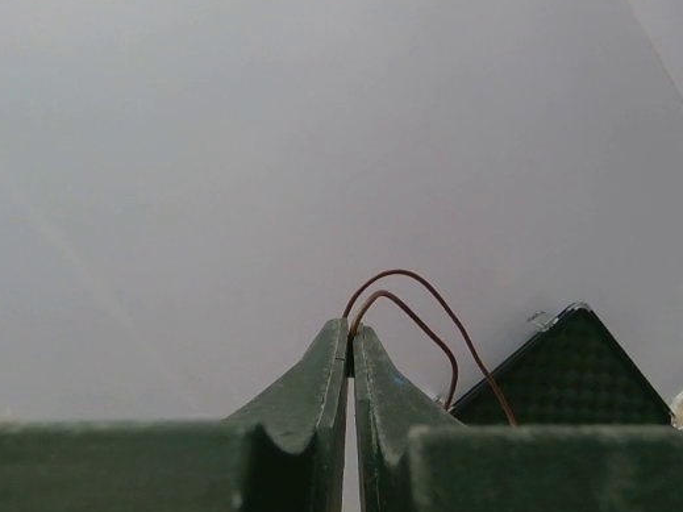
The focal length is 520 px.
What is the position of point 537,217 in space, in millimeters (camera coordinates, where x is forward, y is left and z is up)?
(710, -273, 53)

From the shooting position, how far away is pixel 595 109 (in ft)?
2.376

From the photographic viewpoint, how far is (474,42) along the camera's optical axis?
2.252ft

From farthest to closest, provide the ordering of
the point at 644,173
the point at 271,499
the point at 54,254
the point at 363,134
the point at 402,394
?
the point at 644,173 > the point at 363,134 > the point at 54,254 > the point at 402,394 > the point at 271,499

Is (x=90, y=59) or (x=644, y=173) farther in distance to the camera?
(x=644, y=173)

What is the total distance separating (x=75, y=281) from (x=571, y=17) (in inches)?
28.84

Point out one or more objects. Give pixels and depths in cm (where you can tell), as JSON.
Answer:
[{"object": "open black case", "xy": [565, 371], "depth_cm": 66.8}, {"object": "thin brown wire", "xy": [400, 271]}]

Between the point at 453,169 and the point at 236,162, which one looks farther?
the point at 453,169

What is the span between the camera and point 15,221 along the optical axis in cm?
58.5

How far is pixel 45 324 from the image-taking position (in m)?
0.592

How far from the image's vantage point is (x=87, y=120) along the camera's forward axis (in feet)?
1.962

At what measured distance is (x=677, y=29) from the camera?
691mm

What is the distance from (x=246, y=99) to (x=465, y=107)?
28.4cm

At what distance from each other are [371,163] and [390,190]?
0.041 m

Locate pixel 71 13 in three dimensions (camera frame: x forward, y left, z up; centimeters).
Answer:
(59.4, 30.4, 27.3)

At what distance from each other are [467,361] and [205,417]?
347mm

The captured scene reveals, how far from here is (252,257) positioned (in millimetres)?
635

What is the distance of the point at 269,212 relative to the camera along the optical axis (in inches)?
25.13
